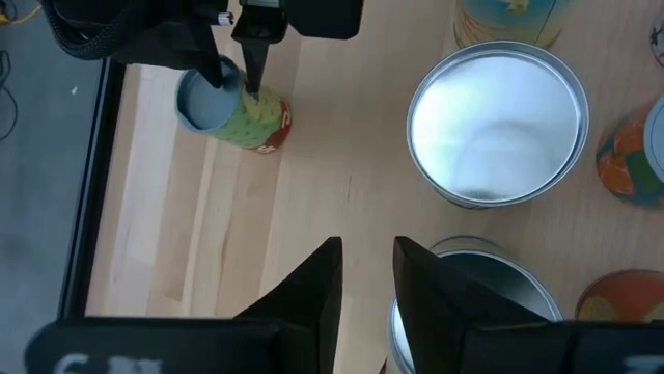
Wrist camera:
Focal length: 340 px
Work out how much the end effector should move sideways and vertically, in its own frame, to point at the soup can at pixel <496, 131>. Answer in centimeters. 5.7 to the right / 3.1 up
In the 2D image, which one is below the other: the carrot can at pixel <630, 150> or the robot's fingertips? The robot's fingertips
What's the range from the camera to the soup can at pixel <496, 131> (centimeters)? 13.9
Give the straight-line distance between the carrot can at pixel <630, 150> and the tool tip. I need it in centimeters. 15.5
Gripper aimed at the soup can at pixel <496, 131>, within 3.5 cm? No
